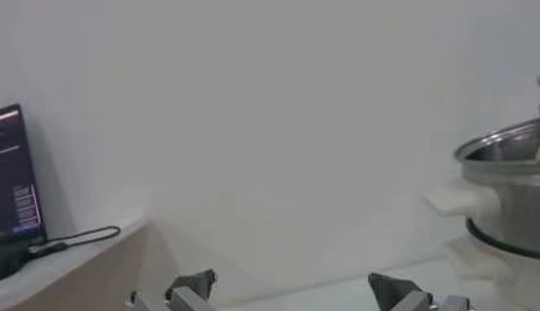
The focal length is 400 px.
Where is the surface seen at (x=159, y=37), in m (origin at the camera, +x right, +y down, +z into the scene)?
(-0.202, -0.213, 0.742)

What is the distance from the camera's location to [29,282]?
1.402 ft

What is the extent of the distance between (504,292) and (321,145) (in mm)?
422

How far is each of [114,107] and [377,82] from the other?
1.591 ft

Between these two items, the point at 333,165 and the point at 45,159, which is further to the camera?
the point at 45,159

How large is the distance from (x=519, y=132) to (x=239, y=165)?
1.468 feet

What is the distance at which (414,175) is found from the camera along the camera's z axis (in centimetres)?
69.7

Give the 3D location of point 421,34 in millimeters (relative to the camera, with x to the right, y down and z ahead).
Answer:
(258, -205, 684)

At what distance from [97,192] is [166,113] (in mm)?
208

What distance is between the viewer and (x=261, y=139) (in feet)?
2.381

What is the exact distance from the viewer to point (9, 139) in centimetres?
76.0

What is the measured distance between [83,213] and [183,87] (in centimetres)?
31.8

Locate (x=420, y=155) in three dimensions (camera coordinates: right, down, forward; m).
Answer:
(0.265, 0.000, 0.694)

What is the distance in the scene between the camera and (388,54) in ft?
2.272

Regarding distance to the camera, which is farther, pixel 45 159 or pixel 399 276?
pixel 45 159

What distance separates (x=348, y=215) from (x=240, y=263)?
0.223m

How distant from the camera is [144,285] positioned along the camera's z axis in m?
0.767

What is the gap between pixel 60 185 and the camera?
0.780 m

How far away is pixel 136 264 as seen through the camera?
76.7 centimetres

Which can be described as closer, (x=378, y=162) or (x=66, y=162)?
(x=378, y=162)

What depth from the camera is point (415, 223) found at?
27.60 inches
